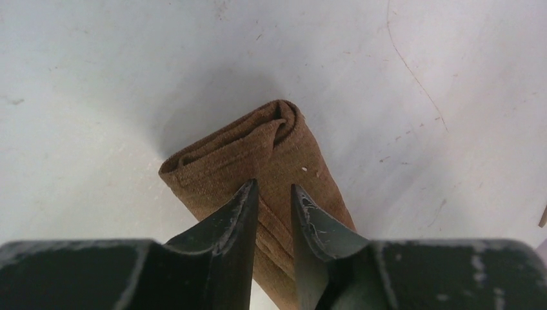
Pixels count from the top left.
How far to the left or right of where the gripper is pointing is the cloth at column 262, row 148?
Best guess: 0.005 m to the left.
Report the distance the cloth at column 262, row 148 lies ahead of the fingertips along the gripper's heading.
About 0.017 m, forward only.
